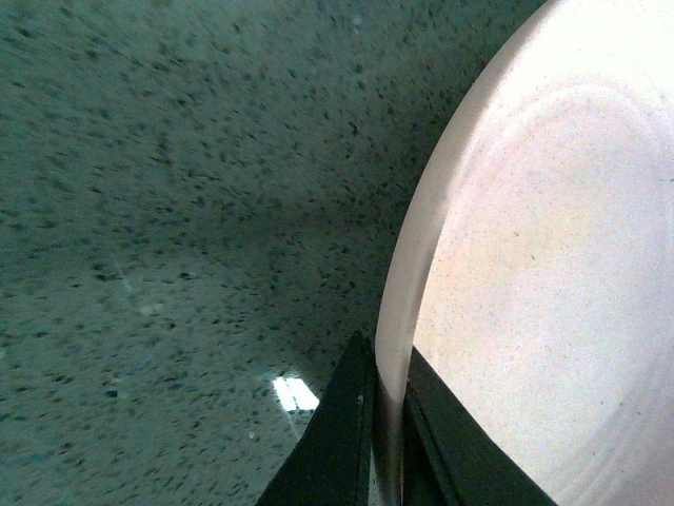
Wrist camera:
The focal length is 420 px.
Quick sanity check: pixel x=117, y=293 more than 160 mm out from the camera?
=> no
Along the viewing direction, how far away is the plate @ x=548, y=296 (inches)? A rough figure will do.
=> 6 in
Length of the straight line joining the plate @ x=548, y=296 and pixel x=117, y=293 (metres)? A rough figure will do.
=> 0.13 m
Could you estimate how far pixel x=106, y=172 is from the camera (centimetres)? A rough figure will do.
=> 11 cm
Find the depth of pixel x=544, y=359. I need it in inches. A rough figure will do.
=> 6 in
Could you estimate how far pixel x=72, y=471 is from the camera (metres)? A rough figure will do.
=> 0.12 m
